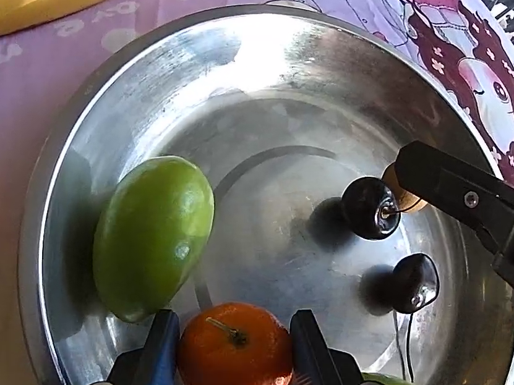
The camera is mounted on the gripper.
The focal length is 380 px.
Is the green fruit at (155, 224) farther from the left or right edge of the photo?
right

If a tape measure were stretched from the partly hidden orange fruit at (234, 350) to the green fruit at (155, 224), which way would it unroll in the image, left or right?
left

